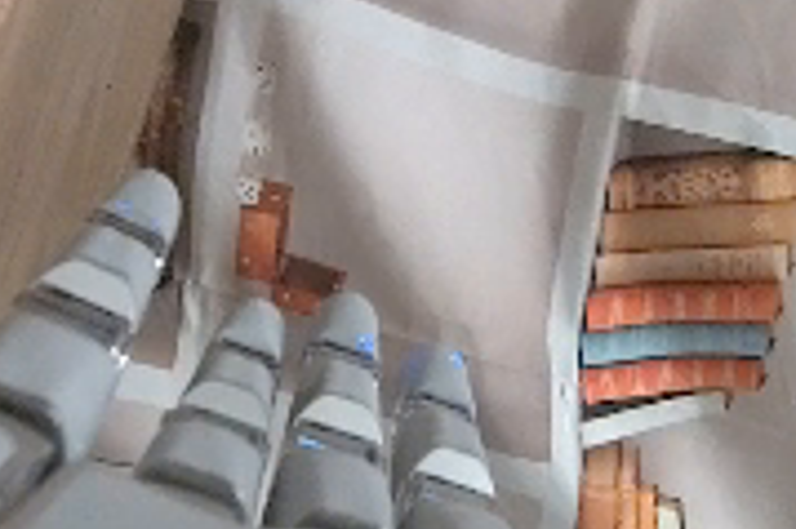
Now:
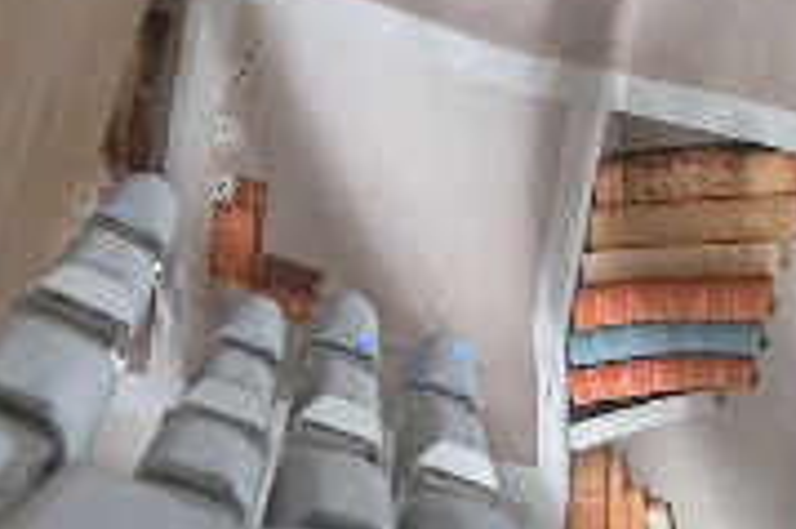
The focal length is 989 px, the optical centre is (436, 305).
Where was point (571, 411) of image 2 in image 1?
[582, 409]
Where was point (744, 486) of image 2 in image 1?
[753, 485]
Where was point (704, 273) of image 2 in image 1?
[713, 276]
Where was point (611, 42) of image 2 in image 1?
[624, 52]
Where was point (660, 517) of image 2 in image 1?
[669, 514]
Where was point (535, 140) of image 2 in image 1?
[550, 146]
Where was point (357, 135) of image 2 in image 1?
[378, 140]
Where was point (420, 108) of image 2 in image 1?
[438, 115]
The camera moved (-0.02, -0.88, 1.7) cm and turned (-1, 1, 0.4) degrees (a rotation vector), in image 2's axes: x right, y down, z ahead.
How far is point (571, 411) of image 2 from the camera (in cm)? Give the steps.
In image 1: (582, 409)
Lens distortion: small, but non-square pixels can throw off triangulation
Estimated depth ≈ 50.8 cm
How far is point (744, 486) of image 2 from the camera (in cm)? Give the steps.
In image 1: (753, 485)
Lens distortion: small, but non-square pixels can throw off triangulation
Estimated depth ≈ 52.1 cm
